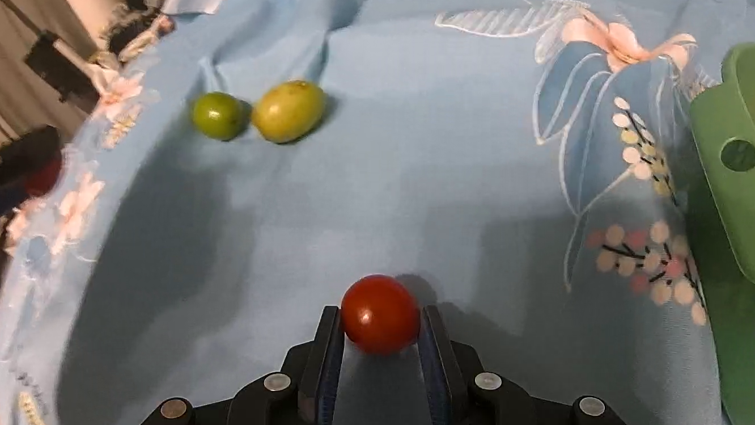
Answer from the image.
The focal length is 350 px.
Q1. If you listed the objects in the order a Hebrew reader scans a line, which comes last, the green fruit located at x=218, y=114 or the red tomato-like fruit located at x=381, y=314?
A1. the green fruit

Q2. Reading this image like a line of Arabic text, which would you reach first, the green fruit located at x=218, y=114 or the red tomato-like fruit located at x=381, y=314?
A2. the red tomato-like fruit

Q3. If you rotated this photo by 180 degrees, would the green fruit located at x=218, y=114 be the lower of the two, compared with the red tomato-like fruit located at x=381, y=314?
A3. yes

